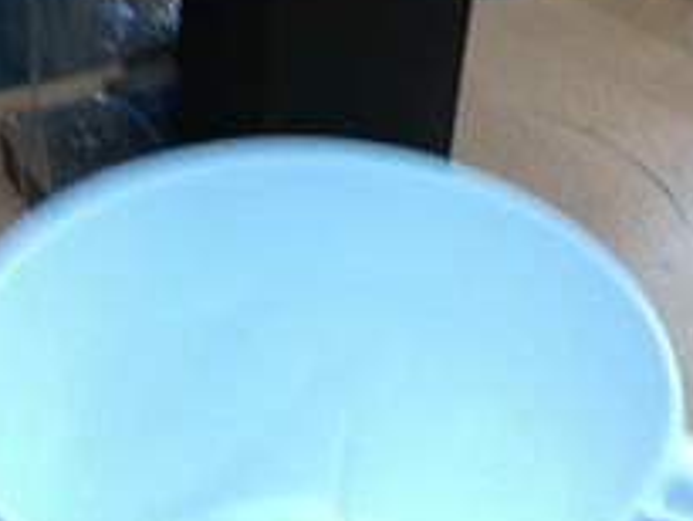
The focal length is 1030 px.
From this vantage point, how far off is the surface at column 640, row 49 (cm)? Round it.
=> 83 cm.
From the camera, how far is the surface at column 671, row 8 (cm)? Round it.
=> 91 cm.
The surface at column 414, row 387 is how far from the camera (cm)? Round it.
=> 15 cm.
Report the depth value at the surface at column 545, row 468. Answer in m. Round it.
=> 0.13 m.
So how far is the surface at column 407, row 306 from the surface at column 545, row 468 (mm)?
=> 28 mm.
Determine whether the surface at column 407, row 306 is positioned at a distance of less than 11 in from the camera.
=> Yes.
